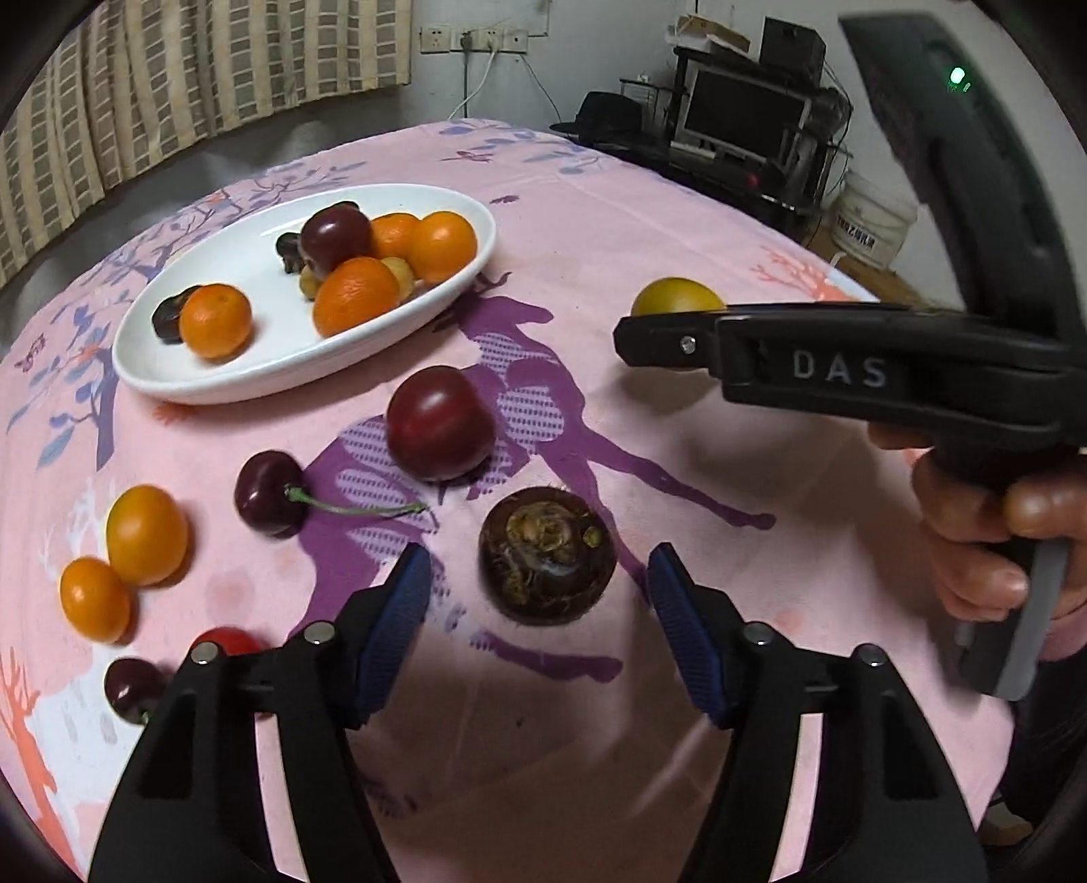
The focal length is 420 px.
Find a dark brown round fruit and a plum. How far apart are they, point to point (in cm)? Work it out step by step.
Dark brown round fruit: at (547, 553), depth ≈ 11.3 cm
Plum: at (439, 433), depth ≈ 12.9 cm
Difference across the image ≈ 4.8 cm
Depth difference = 12.9 - 11.3 = 1.6 cm
Distance = √(difference across the image² + depth difference²) = √(4.8² + 1.6²) = 5.1 cm
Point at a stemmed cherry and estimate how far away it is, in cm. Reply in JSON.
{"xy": [270, 494], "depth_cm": 11.7}
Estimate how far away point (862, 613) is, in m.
0.12
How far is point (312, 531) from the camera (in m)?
0.13
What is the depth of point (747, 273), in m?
0.26
